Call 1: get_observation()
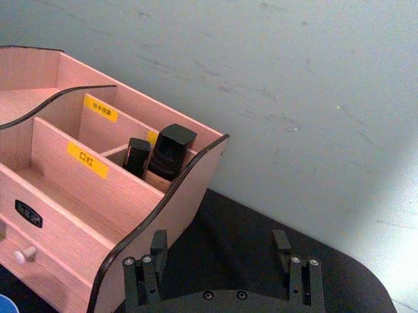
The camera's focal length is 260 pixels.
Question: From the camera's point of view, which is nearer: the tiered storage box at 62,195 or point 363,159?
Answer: The tiered storage box at 62,195.

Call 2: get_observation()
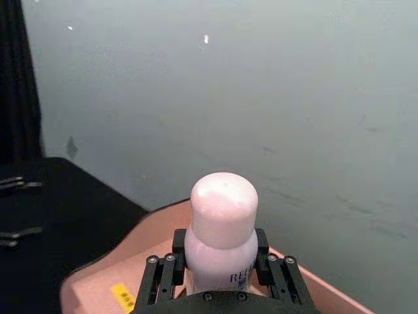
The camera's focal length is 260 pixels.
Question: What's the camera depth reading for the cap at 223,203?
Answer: 119 mm.

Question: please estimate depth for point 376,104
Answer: 274 mm.

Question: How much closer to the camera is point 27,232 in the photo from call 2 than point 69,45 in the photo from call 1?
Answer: 128 mm.

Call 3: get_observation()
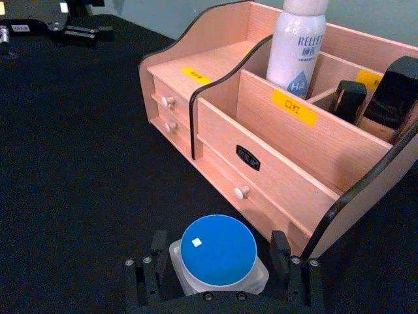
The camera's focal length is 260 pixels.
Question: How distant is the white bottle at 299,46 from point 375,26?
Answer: 193 mm.

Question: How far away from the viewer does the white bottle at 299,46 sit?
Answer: 221 mm.

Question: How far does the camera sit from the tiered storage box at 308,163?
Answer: 247 mm.

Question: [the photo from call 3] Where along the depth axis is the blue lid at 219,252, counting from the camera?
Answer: 170 mm.

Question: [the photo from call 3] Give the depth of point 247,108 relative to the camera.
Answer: 287 mm.

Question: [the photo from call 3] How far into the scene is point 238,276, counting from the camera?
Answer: 159 mm.

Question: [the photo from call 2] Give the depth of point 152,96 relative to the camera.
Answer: 496 mm.

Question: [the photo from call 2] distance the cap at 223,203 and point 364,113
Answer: 243 mm.

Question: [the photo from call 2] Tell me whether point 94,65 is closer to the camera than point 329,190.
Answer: No.

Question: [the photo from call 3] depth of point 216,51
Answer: 367 mm.

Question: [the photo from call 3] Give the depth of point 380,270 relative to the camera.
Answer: 223 mm.

